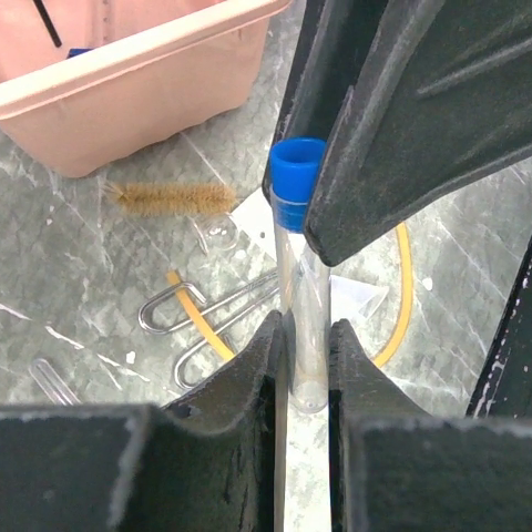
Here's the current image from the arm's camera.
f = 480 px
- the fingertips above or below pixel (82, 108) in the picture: below
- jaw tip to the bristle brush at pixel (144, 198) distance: 279 mm
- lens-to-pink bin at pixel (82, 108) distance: 277 mm
